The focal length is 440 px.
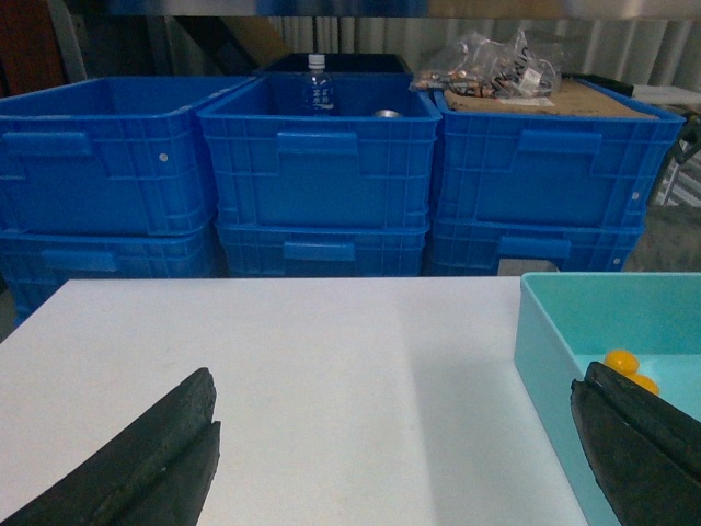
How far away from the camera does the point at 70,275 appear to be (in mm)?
639

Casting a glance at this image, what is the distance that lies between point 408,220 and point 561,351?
13.14 inches

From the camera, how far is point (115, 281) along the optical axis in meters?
0.61

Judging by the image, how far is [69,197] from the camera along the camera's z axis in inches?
23.05

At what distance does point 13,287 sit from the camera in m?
0.66

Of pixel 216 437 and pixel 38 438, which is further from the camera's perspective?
pixel 38 438

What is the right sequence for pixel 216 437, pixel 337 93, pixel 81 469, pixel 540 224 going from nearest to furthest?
pixel 81 469 → pixel 216 437 → pixel 540 224 → pixel 337 93

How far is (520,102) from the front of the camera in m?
0.73

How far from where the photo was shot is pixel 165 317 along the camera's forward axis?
54.0cm

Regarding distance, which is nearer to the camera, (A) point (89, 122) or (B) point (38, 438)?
(B) point (38, 438)

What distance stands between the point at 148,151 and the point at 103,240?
15.1 centimetres

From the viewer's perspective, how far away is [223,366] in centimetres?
46.6

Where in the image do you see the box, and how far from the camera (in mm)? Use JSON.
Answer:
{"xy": [542, 341], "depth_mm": 383}

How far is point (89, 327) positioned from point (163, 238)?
15.0 cm

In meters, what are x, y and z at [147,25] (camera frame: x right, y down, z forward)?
(-0.540, -0.630, 1.110)

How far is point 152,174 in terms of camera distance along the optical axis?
562 millimetres

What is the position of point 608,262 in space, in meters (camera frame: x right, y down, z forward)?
(0.382, -0.018, 0.681)

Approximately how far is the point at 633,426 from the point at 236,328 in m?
0.48
